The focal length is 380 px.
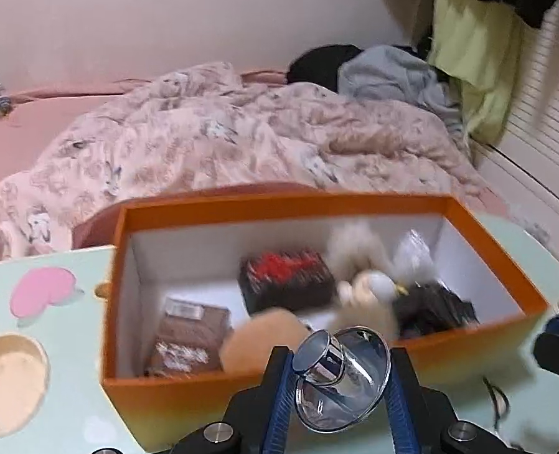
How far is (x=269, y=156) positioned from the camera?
0.67m

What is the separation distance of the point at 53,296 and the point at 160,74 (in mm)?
1235

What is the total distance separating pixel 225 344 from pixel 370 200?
0.14 meters

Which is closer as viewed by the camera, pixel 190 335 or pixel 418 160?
pixel 190 335

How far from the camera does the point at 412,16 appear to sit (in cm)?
131.3

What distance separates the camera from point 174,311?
223 mm

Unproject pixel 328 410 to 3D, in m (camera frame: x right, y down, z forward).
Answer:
(0.014, 0.057, 0.110)

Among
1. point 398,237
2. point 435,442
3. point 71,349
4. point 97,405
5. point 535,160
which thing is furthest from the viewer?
point 535,160

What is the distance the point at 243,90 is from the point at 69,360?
106.1 centimetres

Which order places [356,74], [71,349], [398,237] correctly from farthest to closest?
1. [356,74]
2. [398,237]
3. [71,349]

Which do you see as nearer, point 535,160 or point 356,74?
point 535,160

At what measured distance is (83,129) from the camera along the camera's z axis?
78.5 cm

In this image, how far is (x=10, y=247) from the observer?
1.430ft

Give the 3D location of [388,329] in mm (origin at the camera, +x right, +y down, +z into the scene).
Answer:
(62, 58, 207)

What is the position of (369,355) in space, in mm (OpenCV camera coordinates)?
(27, 39, 110)

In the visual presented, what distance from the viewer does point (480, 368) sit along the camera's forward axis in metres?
0.21

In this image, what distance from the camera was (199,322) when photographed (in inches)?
8.59

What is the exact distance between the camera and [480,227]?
25.0cm

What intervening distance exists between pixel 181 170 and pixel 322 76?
0.83 meters

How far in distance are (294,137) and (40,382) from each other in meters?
0.77

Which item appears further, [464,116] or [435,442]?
[464,116]

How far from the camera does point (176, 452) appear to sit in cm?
7.0

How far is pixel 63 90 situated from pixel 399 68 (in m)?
1.19
